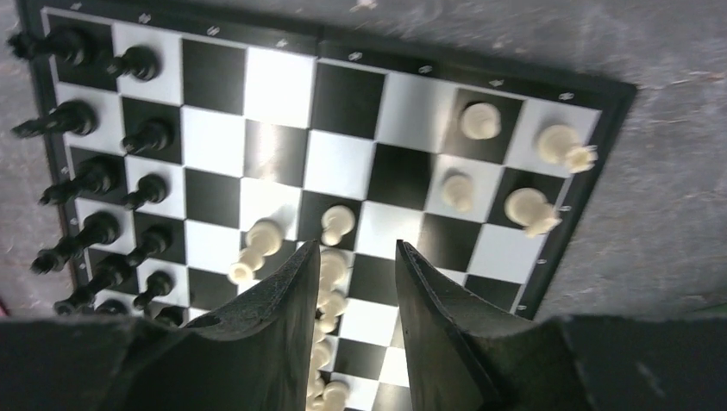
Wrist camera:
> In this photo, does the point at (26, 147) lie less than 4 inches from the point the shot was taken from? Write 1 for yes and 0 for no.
0
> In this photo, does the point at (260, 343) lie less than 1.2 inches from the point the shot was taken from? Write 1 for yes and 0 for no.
0
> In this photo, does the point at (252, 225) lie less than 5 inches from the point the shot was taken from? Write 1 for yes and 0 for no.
0
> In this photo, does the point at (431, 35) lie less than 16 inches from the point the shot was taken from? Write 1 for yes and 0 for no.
1
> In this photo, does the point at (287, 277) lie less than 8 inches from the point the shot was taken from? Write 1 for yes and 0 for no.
1
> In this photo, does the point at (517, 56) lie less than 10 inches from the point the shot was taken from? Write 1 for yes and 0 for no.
1
